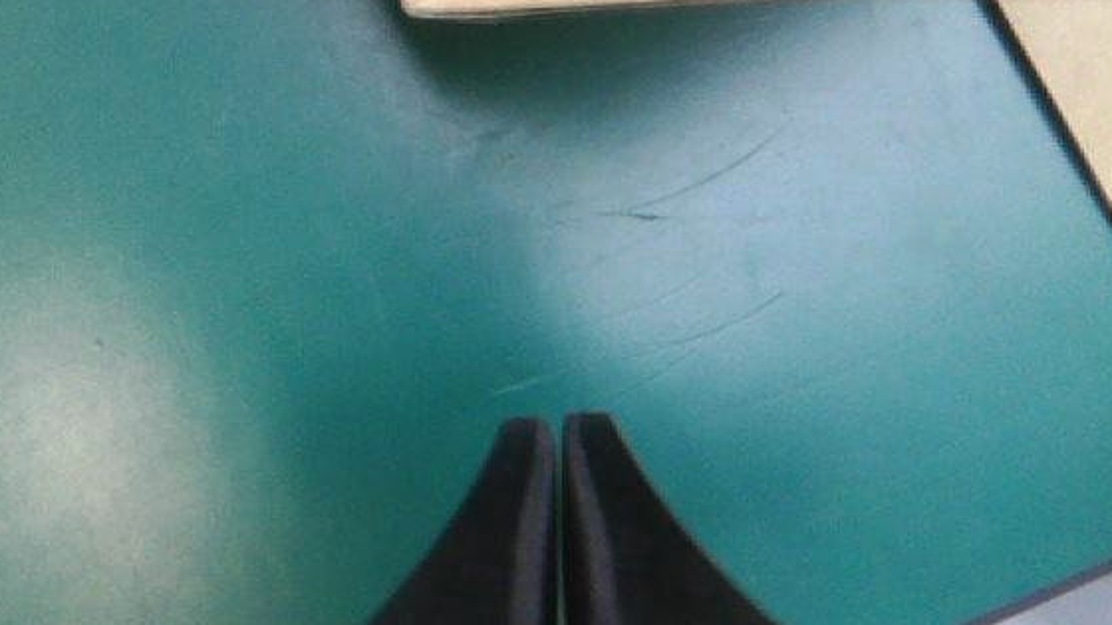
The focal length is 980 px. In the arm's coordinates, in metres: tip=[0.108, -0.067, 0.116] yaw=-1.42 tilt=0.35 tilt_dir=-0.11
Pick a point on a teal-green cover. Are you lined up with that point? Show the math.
Teal-green cover: pixel (161, 201)
Spot straight below the gripper: (534, 412)
Gap right in the image ≈ -0.060 m
Gap up in the image ≈ 0.037 m
Image right, in the arm's axes = (cos(yaw), sin(yaw)) = (cos(-1.42), sin(-1.42)) = (0.150, -0.989)
Image up, in the arm's axes = (-sin(yaw), cos(yaw)) = (0.989, 0.150)
Move = gap right × image right + gap up × image up = -0.060 × (0.150, -0.989) + 0.037 × (0.989, 0.150) = (0.028, 0.065) m
Goal = tip + move = (0.108, -0.067) + (0.028, 0.065) = (0.136, -0.002) m
Distance to move = √(0.028² + 0.065²) = 0.071 m
Lined up (within 0.02 m)? 0.071 ≥ 0.02, so no
